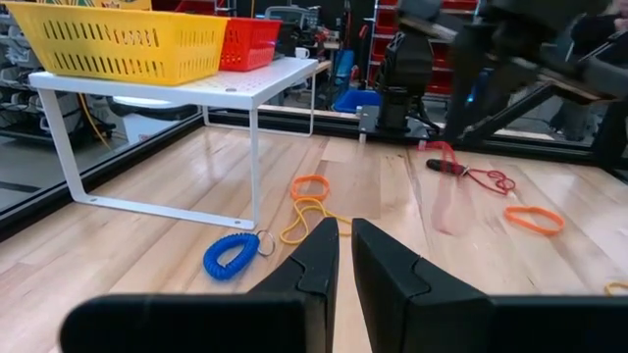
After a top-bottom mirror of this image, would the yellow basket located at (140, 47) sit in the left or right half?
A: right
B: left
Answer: B
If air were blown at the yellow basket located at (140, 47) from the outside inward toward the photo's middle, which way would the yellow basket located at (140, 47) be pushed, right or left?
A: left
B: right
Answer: B
